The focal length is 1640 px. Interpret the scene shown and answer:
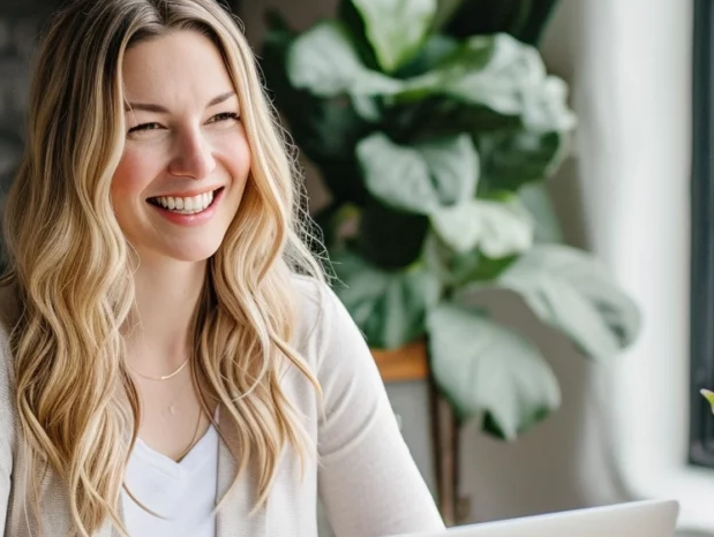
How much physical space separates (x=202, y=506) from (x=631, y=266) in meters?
1.41

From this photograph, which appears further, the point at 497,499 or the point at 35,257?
the point at 497,499

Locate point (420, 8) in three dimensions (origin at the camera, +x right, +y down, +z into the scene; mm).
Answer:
(116, -476, 3025)

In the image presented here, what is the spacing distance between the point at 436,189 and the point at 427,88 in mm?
203

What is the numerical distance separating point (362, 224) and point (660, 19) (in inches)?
27.1

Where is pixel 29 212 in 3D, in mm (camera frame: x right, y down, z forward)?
(-390, -67, 1951)

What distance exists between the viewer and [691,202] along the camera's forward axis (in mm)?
3154

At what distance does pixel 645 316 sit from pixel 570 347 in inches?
6.1

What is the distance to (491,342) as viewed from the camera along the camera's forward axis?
300cm

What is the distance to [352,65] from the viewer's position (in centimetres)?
292

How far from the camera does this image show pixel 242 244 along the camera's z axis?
2029mm

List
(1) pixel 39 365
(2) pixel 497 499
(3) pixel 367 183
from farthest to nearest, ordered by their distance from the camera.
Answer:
1. (2) pixel 497 499
2. (3) pixel 367 183
3. (1) pixel 39 365

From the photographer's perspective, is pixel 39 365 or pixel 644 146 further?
pixel 644 146

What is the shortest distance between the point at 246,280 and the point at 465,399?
3.11 ft

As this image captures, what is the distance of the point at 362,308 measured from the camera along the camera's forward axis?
291 cm

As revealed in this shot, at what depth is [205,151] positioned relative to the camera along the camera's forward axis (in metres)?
1.91

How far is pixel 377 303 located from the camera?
9.60ft

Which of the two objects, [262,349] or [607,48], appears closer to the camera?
[262,349]

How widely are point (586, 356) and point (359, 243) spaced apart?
50 centimetres

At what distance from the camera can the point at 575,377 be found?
3.19 meters

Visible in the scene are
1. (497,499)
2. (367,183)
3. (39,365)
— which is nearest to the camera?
(39,365)

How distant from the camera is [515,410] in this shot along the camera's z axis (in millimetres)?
2936

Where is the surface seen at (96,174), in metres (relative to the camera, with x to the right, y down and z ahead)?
(-0.30, -0.11, 1.88)
